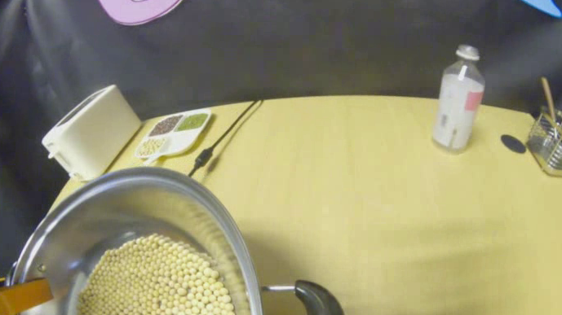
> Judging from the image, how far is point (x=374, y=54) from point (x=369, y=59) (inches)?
0.6 inches
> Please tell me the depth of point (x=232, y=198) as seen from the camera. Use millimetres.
356 millimetres
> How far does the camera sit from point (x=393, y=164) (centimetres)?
35.2 centimetres
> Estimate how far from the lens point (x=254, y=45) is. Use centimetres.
47.4 centimetres
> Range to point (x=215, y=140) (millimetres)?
476 millimetres
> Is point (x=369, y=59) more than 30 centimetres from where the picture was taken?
yep
